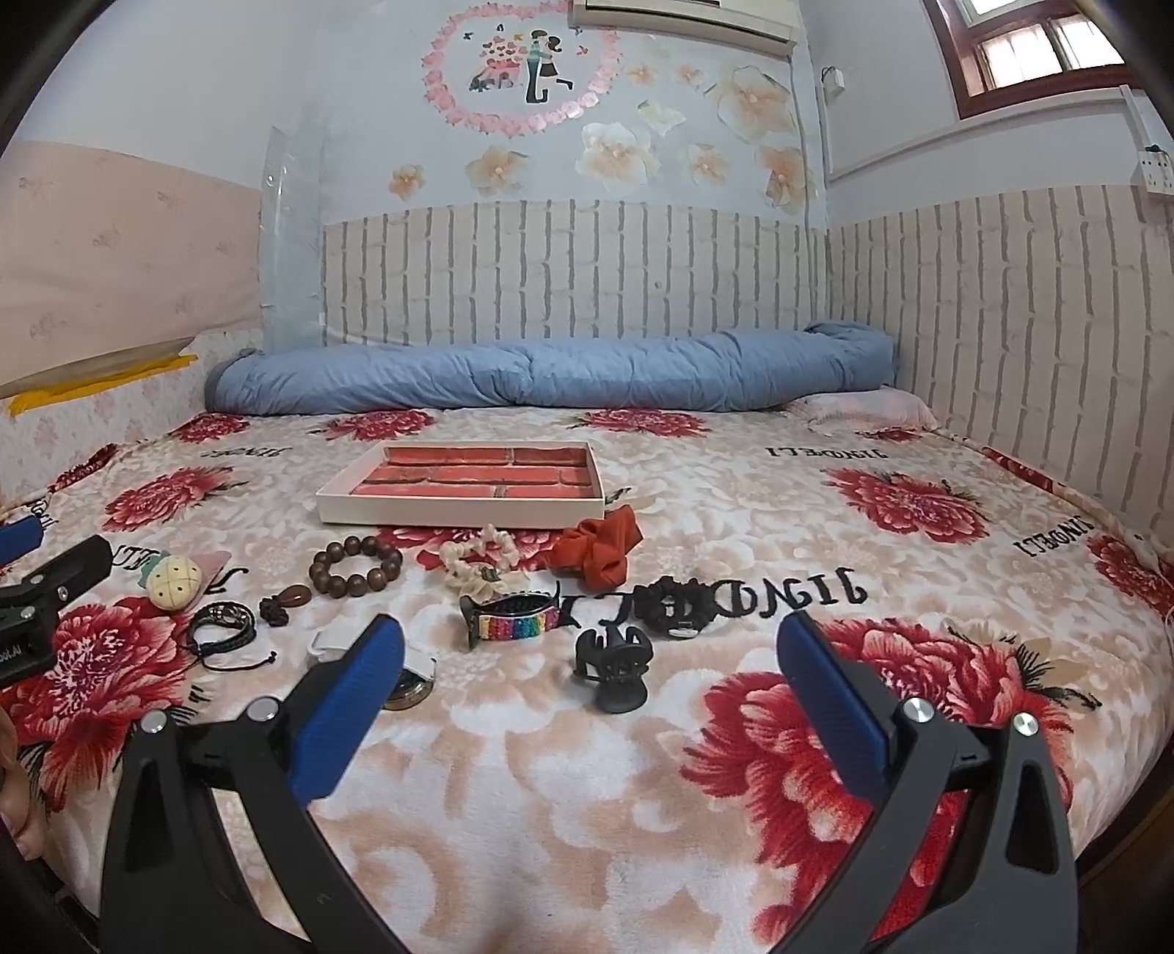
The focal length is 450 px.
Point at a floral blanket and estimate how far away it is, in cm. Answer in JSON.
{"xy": [495, 816], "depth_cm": 16.2}
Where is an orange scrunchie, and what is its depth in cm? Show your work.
Location: (596, 548)
Opposite edges: (581, 577), (615, 510)
Apparent span = √((615 - 581)² + (577 - 510)²) = 75 px
Real span ≈ 6.1 cm
Depth = focal length · real span / apparent span = 450 · 6.1 / 75 = 36.6 cm
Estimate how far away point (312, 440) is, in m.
0.81
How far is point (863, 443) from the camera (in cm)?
84.7
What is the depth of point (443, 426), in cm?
89.6
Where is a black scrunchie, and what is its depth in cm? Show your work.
Location: (690, 601)
Opposite edges: (633, 603), (718, 610)
Apparent span = √((718 - 633)² + (610 - 603)²) = 85 px
Real span ≈ 6.5 cm
Depth = focal length · real span / apparent span = 450 · 6.5 / 85 = 34.4 cm
